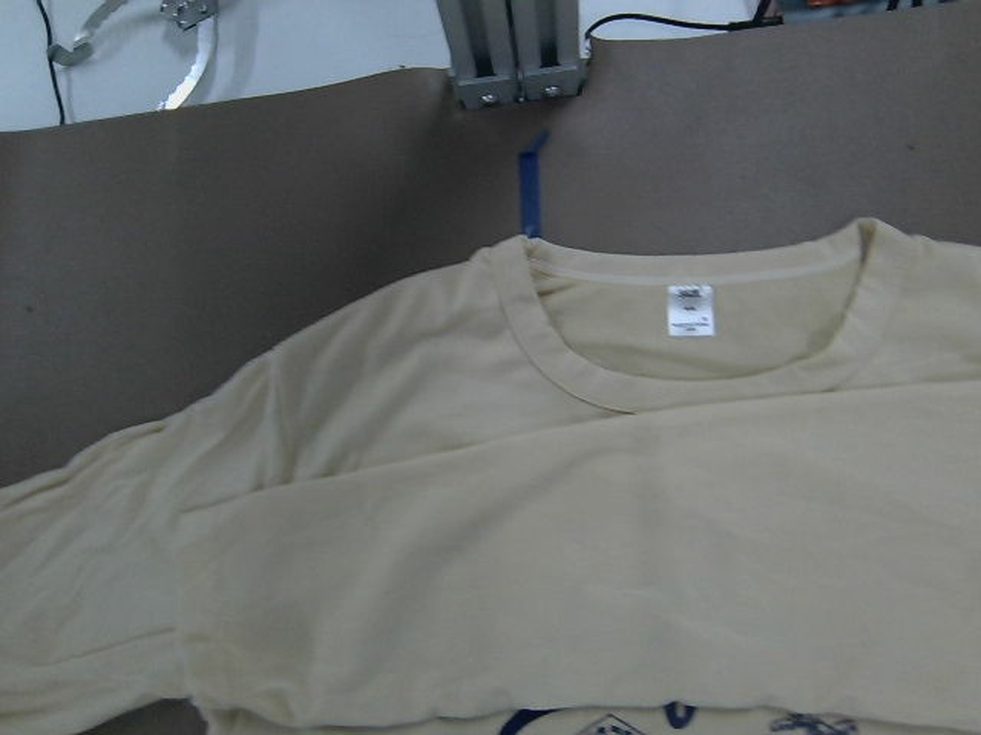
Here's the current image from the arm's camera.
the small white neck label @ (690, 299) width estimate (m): 0.021
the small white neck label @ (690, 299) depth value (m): 0.338
